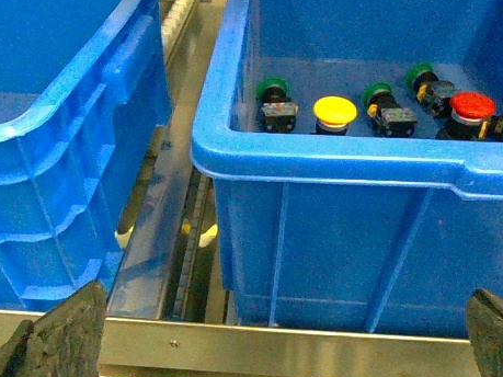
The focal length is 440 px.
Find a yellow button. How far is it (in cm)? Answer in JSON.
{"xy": [334, 111], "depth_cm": 43.1}
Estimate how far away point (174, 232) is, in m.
0.357
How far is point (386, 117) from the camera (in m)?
0.472
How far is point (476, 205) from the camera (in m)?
0.199
